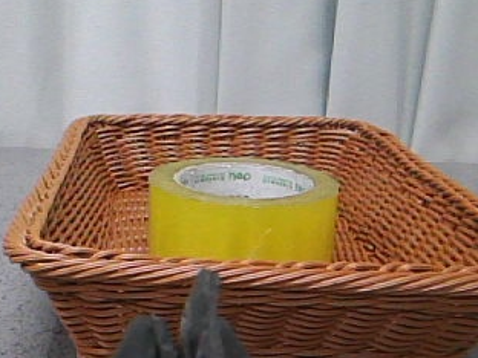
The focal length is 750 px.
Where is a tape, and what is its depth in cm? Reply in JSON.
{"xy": [224, 208], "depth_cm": 39.1}
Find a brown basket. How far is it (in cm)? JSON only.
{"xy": [347, 320], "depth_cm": 31.5}
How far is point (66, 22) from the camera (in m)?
0.755
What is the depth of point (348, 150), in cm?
60.3
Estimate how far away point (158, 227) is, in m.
0.425
